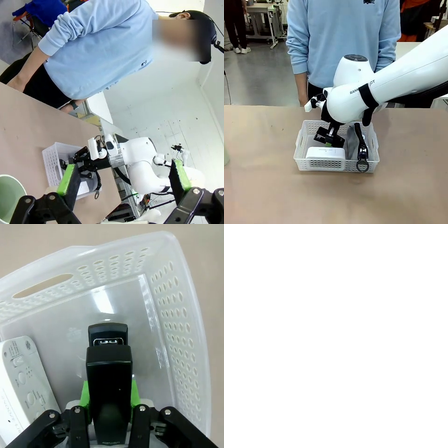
(1) Quick sanity check: the stapler at (109, 388) more than 19 centimeters out from the camera?
Solution: No
(2) Relative to pixel (140, 403), how far back does pixel (114, 306) sit, in centimeters?
Solution: 6.1 centimeters
(3) In terms of distance from the camera, does pixel (78, 328) exceed pixel (97, 336)?
Solution: Yes
(4) Give me the range from the camera to pixel (36, 333). (Unit: centimeters)
Solution: 18.3 centimeters
(5) Give an estimate of the distance between the stapler at (109, 388) and pixel (78, 328). (Unit: centimeters)
Solution: 9.3 centimeters
(6) What's the camera depth reading for pixel (149, 299), in centimeters?
Solution: 18.1 centimeters
(7) What depth would a depth sensor at the camera report for pixel (55, 389), in centimeters?
Solution: 19.0 centimeters
